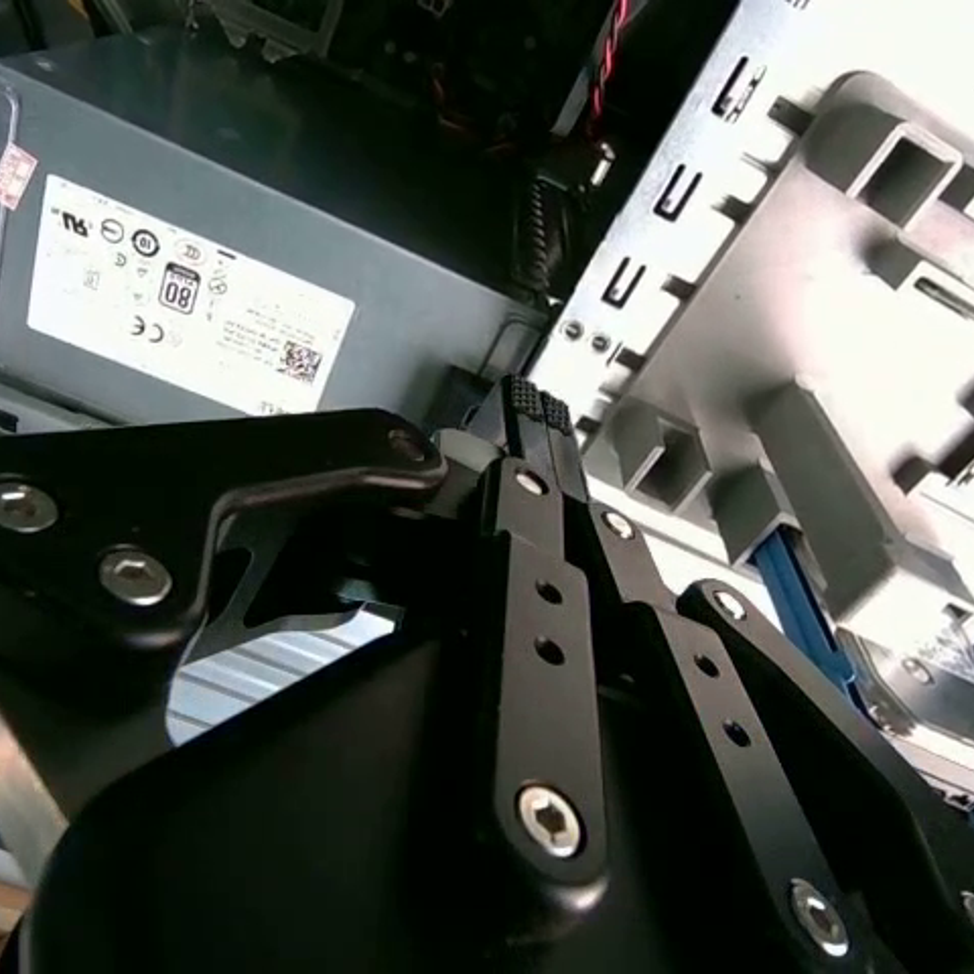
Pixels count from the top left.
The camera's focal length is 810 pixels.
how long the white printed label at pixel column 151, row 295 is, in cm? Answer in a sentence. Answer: It's 7.7 cm long.
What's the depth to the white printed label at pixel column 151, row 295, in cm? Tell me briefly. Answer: Looks like 20.2 cm.
